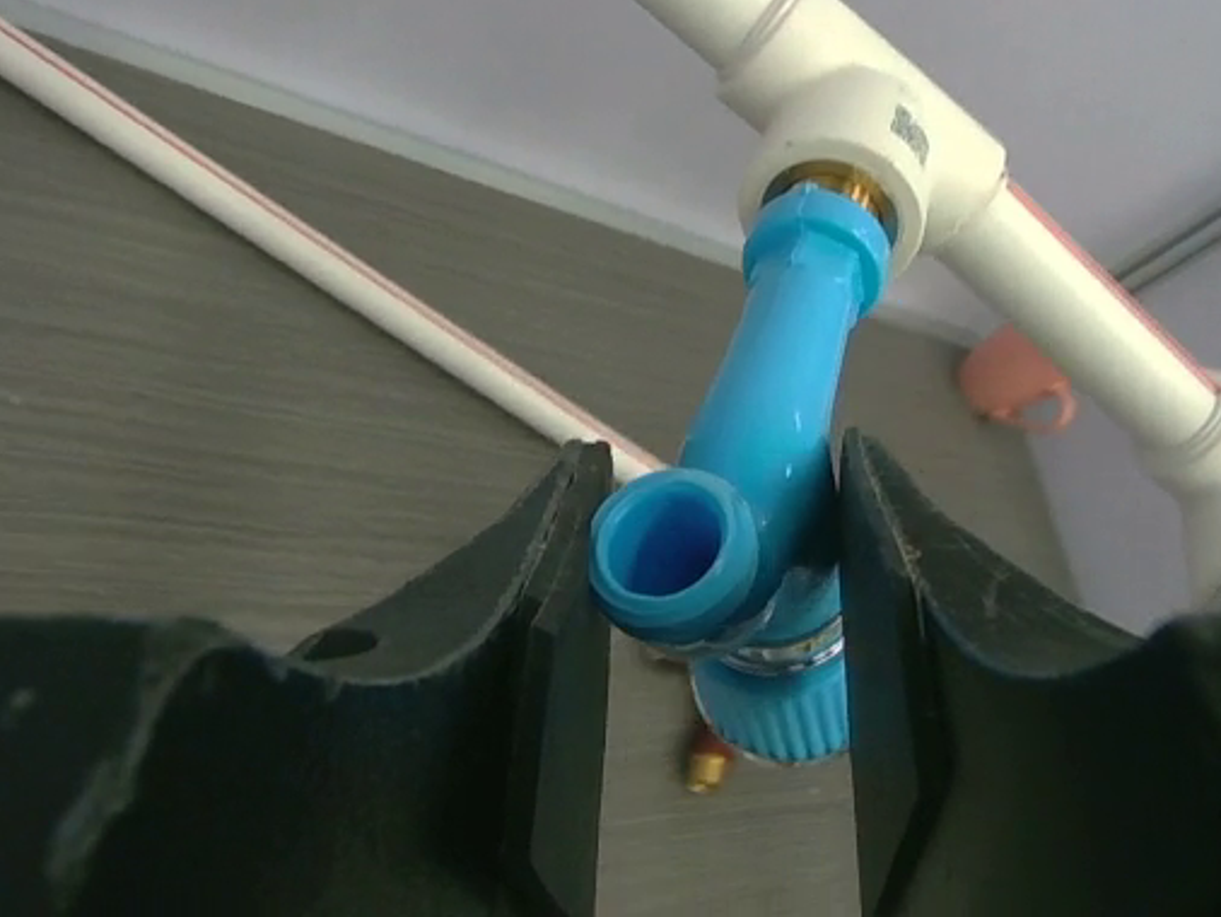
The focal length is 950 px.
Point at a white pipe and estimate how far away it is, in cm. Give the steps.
Position in the image: (1014, 254)
Opposite edges: (1053, 359), (1121, 287)
Apparent size = sqrt((1121 - 1053)^2 + (359 - 287)^2) = 99 px
Physical size ≈ 2.3 cm
Distance = focal length * physical size / apparent size = 950 * 2.3 / 99 = 22.1 cm
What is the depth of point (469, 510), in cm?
53.6
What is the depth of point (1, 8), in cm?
52.4
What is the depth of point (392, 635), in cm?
7.2
